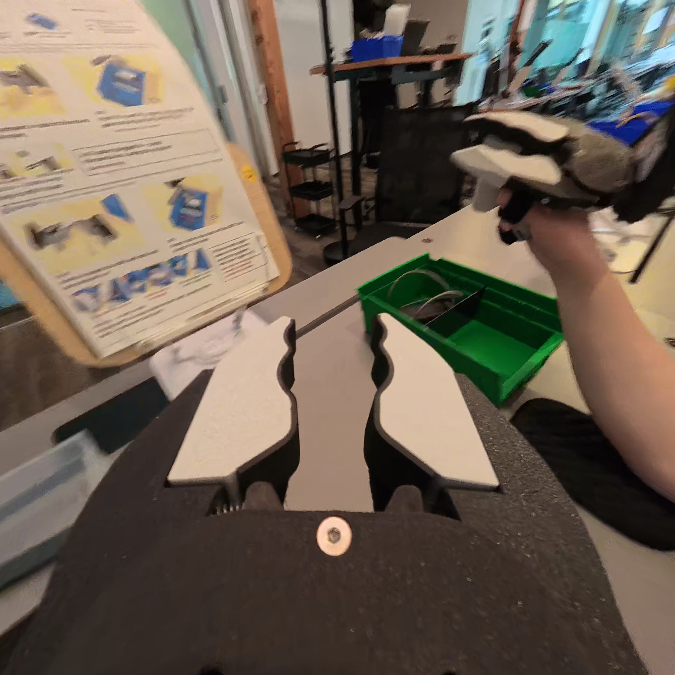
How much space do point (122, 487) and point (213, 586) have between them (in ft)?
0.10

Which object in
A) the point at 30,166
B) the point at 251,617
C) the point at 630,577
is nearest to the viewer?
the point at 251,617

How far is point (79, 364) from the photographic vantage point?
1.65 metres

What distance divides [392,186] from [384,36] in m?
1.04

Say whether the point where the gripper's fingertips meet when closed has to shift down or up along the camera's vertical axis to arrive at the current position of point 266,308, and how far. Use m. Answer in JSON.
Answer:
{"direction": "up", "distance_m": 0.061}

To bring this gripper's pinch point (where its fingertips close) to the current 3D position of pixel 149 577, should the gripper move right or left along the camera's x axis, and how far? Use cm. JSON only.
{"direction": "left", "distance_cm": 2.8}

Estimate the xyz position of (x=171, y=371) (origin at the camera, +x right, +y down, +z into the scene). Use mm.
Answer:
(-313, 65, 536)

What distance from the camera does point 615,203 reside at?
0.25 m

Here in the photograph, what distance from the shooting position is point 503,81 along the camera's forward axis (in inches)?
139.70

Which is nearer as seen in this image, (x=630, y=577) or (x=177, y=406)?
(x=177, y=406)

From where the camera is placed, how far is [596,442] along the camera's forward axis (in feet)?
1.20

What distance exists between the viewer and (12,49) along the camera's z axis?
0.31 meters

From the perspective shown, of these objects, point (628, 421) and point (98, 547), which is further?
point (628, 421)

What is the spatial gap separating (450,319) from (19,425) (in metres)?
0.76

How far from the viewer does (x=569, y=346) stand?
1.124ft

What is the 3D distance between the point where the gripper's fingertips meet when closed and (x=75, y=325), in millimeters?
384

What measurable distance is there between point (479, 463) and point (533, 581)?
23 millimetres

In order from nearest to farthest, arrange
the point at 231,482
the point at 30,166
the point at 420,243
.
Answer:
the point at 231,482 < the point at 30,166 < the point at 420,243

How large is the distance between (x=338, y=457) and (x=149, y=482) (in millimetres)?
362

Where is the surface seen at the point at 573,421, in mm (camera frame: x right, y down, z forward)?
(325, 115, 390)

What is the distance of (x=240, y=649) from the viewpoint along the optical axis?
3.8cm

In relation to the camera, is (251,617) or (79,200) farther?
(79,200)

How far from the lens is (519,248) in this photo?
871 mm

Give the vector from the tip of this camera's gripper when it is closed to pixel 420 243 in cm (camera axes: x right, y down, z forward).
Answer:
(28.3, -30.9, 81.2)

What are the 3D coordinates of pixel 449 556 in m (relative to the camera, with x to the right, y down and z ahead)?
(0.019, 0.036, 0.047)

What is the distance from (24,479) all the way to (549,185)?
606mm

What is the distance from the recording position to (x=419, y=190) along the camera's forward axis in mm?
1551
